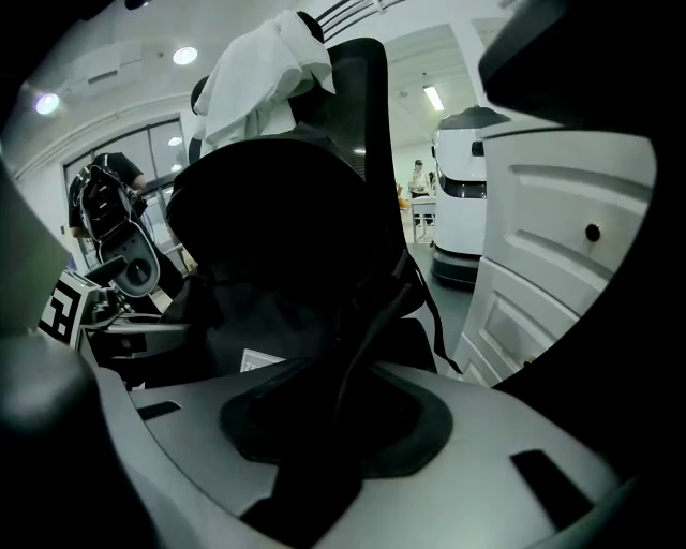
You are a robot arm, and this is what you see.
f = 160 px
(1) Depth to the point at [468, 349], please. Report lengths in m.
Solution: 0.352 m
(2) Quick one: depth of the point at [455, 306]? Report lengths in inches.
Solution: 28.9 in
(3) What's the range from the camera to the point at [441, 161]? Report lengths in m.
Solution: 0.756 m
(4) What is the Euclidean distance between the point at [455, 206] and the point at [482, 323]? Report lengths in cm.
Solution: 77.0 cm
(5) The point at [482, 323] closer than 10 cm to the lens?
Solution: No
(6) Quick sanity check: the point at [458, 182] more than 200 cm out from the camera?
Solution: No
